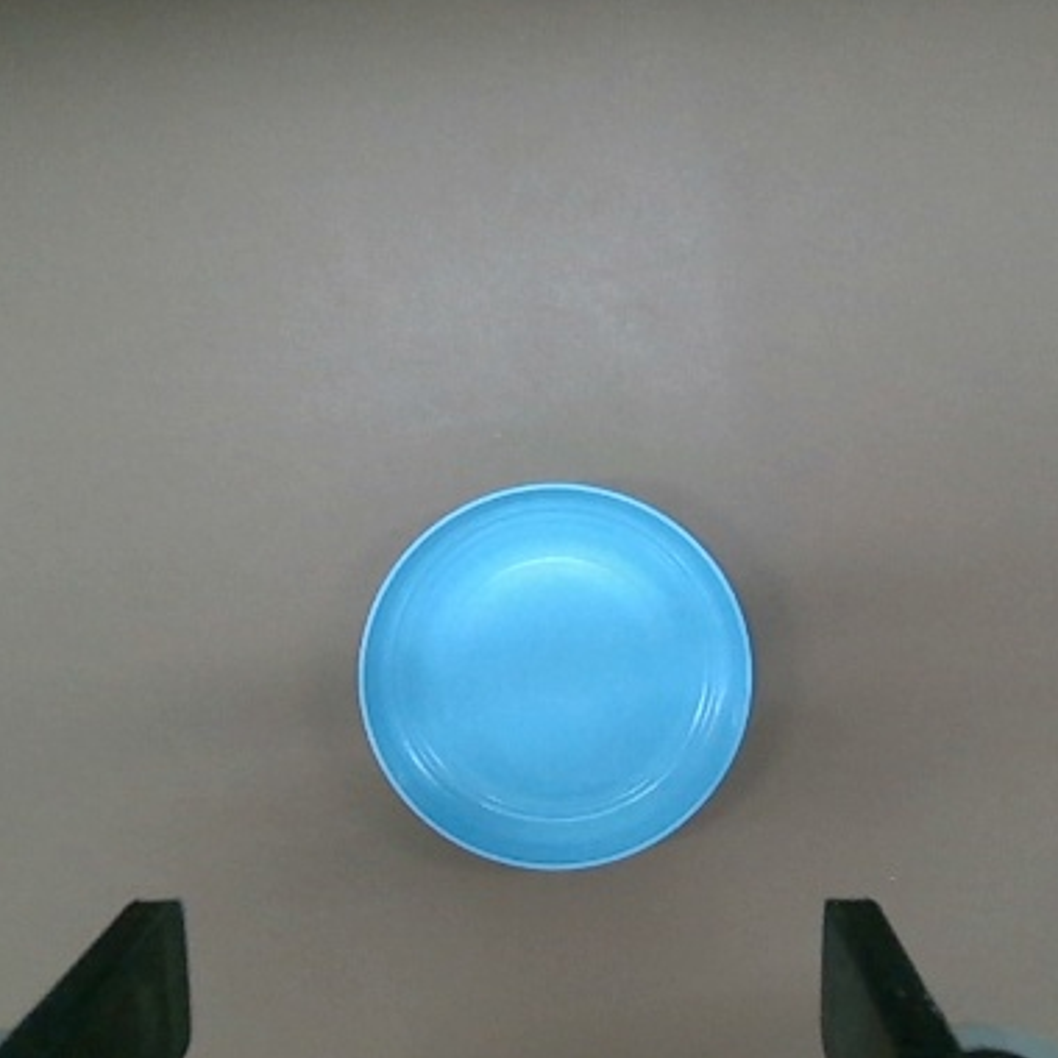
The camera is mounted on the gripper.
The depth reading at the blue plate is 0.56m.
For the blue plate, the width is 0.20m.
